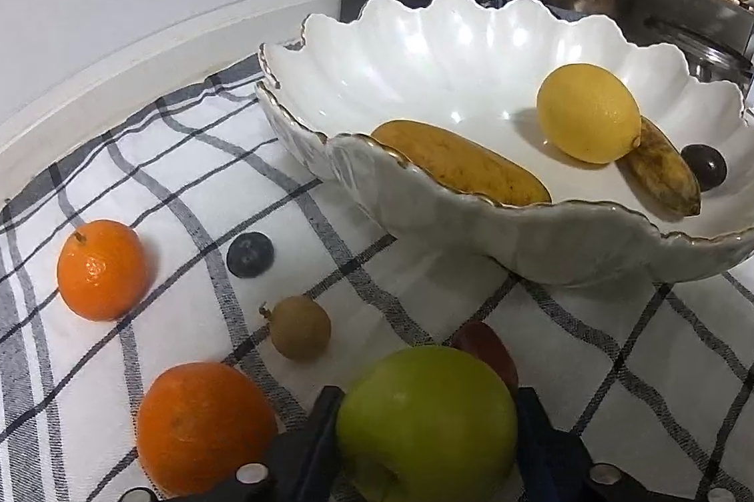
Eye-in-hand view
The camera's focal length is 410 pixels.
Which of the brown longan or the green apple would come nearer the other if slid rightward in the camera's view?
The brown longan.
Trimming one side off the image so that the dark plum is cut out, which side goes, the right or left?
Right.
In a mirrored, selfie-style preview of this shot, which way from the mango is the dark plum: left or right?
Left.
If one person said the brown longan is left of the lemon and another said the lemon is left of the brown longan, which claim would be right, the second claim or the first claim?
The first claim.
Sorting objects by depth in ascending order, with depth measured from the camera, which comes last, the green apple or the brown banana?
The brown banana.
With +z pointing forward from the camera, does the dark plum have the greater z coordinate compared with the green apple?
Yes.
